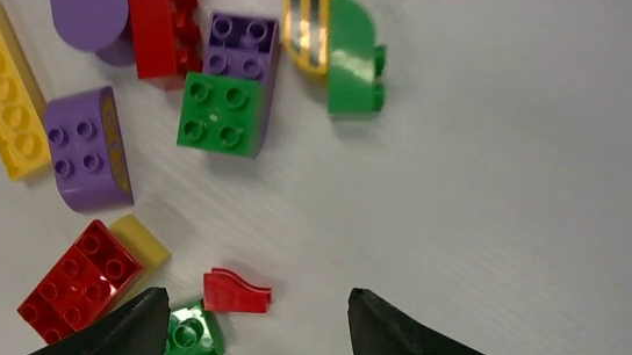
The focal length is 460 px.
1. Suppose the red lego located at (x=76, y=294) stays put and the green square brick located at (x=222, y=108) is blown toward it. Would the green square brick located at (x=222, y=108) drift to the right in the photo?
no
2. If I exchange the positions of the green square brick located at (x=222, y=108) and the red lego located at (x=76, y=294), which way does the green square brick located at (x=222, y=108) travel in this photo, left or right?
left
